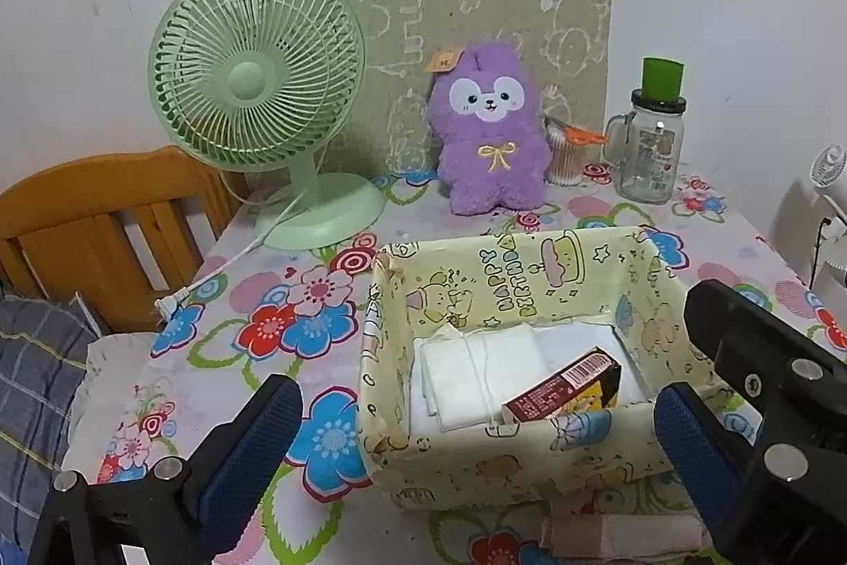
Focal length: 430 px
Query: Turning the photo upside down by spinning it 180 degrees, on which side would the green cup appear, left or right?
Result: left
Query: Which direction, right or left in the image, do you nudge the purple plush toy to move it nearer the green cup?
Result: right
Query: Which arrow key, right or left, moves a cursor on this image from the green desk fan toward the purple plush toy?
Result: right
